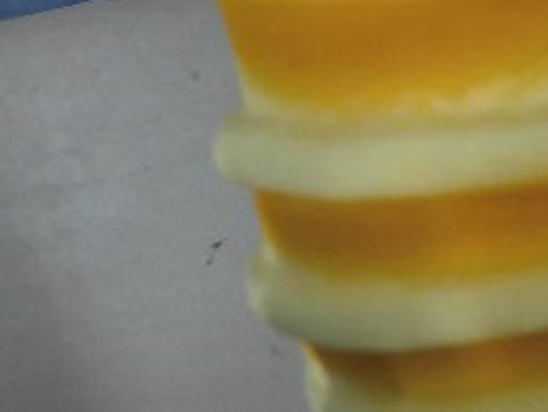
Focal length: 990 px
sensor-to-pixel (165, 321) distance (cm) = 42.4
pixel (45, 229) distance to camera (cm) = 41.5
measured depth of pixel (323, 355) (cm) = 11.8
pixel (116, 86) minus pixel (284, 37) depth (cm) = 28.2
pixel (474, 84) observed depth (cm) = 10.0
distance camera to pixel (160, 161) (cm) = 39.5
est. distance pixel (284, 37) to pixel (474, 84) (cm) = 2.0
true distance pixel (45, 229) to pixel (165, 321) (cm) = 6.0
